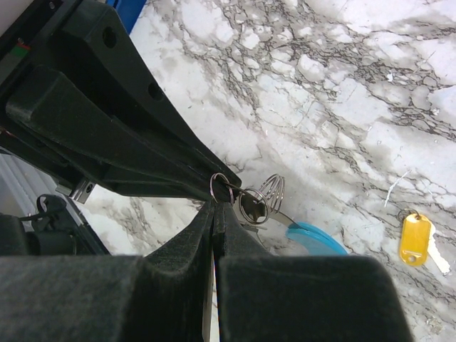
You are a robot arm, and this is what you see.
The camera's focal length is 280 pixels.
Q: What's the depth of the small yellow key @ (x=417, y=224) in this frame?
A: Close to 0.257 metres.
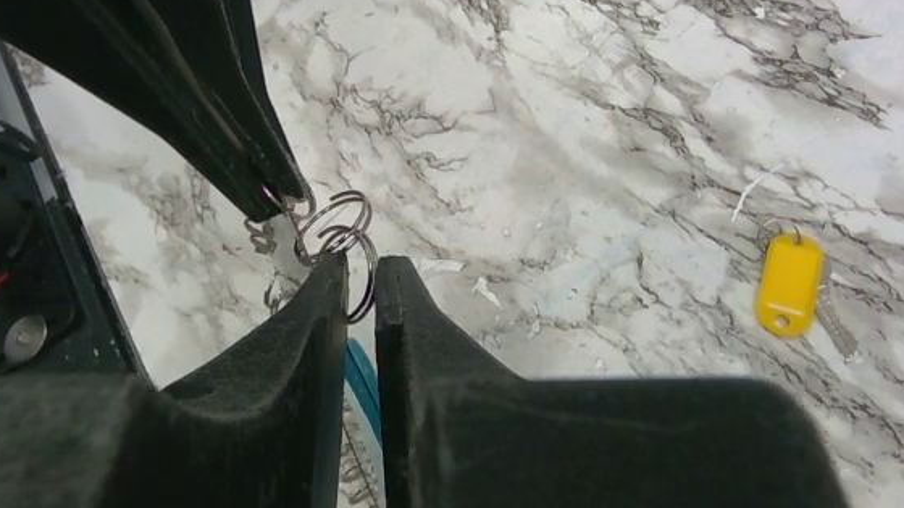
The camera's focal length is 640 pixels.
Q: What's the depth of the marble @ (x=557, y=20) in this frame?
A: Close to 0.394 metres.
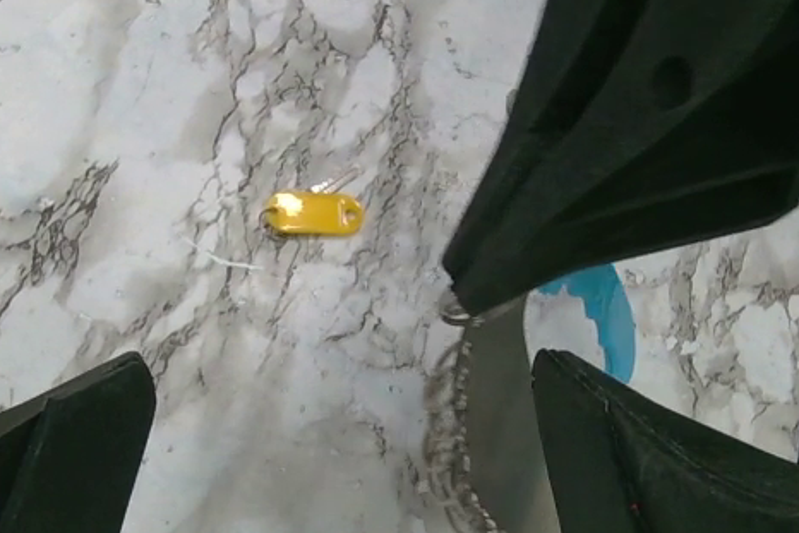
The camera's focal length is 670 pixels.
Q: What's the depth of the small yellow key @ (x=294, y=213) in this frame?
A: Close to 0.326 metres.
